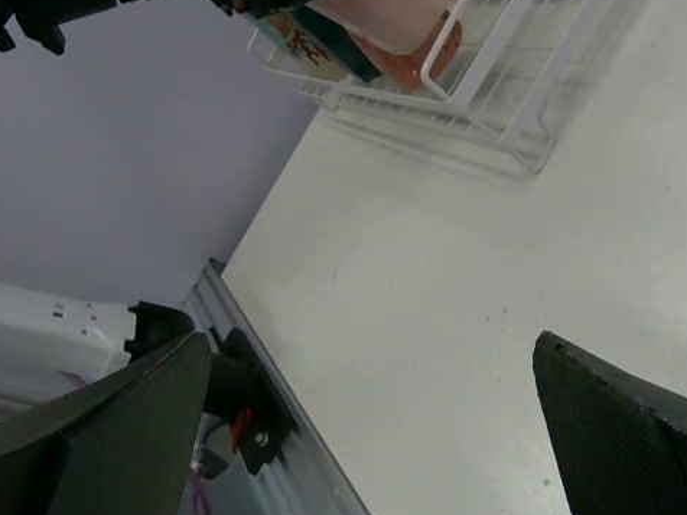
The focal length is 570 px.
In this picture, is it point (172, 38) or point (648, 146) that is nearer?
point (648, 146)

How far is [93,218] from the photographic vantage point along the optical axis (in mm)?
778

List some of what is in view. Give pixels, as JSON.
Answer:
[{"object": "rack", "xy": [521, 41]}]

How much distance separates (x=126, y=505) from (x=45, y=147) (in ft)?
2.397

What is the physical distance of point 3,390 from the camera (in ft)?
2.614

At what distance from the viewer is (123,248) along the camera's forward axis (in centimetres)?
80.9

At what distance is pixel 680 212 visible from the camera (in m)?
0.333

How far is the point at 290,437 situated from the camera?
21.24 inches

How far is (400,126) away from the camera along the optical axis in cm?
61.8

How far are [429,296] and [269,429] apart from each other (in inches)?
8.38

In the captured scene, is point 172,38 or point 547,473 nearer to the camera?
point 547,473

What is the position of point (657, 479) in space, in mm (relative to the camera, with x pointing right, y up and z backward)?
(46, -33, -80)

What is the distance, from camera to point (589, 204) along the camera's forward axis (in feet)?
1.268

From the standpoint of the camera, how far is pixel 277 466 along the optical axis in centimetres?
53.7

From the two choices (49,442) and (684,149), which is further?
(684,149)

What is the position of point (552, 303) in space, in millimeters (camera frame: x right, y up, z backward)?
(142, -31, -378)

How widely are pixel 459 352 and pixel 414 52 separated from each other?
252 mm

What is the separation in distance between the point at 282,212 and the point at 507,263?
1.305 ft
